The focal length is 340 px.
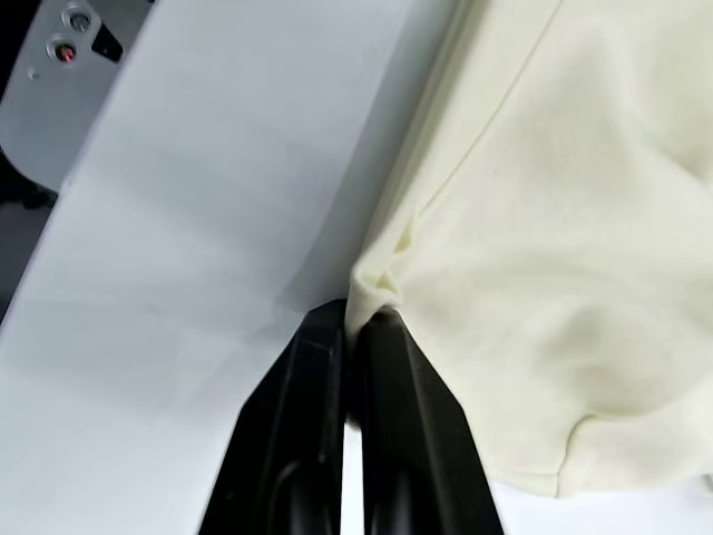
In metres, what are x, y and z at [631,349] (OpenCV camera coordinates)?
(0.097, 0.022, 0.119)

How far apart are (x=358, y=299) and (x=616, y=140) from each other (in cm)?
8.0

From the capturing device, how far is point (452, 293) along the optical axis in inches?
3.83

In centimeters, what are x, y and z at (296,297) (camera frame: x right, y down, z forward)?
(-1.6, 0.3, 9.1)

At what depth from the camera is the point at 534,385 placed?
120mm

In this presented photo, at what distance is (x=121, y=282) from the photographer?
81 mm

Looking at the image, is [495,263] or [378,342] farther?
[495,263]

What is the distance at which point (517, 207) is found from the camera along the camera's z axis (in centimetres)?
8.9

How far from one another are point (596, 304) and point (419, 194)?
7.4 centimetres

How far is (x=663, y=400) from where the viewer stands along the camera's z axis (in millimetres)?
127

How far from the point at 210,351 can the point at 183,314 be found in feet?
0.039

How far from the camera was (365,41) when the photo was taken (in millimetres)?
81

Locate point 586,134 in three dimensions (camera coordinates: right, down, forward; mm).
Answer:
(59, -39, 87)

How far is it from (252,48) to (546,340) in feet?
0.387

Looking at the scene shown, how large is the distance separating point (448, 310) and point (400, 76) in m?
0.063

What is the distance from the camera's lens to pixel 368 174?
8.7cm

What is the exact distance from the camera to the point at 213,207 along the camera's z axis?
8.1 cm

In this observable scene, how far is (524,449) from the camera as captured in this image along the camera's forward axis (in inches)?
5.13

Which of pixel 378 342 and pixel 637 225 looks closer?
pixel 378 342
